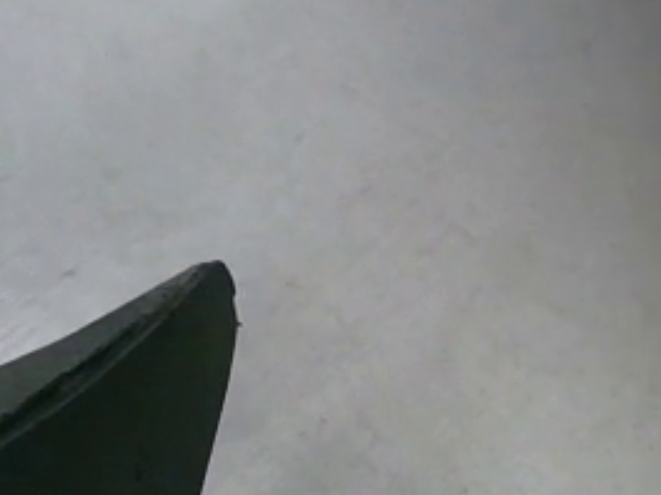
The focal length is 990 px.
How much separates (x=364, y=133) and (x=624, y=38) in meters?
0.152

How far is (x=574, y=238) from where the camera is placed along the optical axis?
435mm

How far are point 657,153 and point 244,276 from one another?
8.33 inches

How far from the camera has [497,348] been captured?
41.4 cm

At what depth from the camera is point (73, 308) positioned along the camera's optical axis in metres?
0.366

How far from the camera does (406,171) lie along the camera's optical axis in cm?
41.5

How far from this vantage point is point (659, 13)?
0.476 m

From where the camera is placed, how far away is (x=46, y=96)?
0.376 meters

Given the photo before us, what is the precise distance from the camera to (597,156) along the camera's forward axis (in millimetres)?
447

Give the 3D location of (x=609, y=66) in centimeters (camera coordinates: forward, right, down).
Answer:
(45.9, 13.6, -8.8)

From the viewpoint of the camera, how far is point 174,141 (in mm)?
387

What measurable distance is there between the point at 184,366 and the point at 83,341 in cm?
1.9

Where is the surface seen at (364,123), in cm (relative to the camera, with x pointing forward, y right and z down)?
(41.4, 1.5, -5.2)

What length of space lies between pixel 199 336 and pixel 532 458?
0.984ft

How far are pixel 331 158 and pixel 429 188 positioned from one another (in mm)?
44

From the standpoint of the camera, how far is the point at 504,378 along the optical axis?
41.1 centimetres

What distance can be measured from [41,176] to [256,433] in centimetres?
12.2

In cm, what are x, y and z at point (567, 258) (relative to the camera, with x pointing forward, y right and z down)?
(43.2, 10.7, 0.5)
